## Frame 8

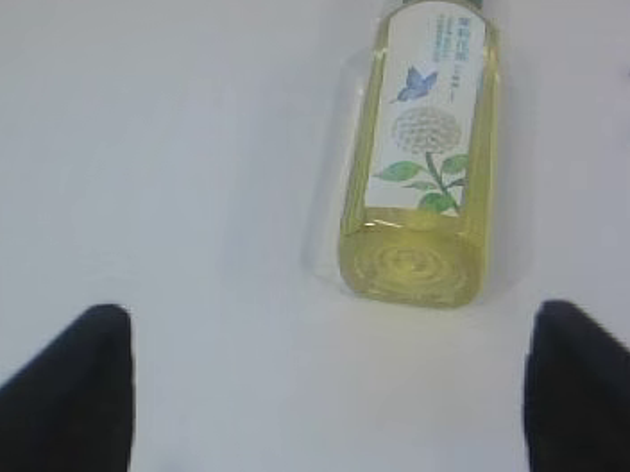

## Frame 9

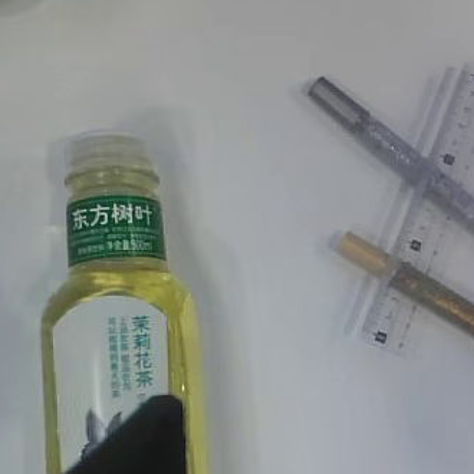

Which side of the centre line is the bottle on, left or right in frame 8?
right
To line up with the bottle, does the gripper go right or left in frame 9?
left
